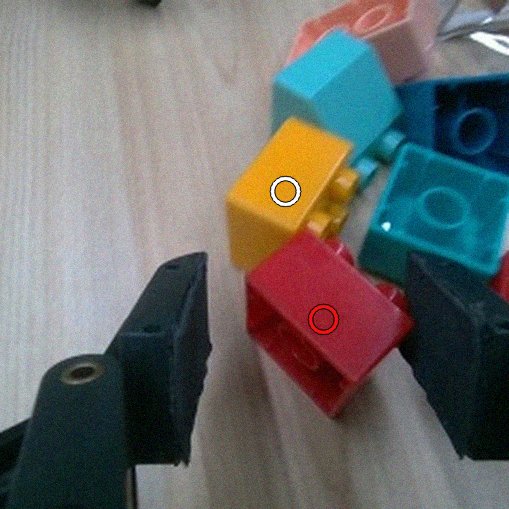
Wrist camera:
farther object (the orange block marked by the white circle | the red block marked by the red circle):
orange block
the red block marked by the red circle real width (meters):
0.026
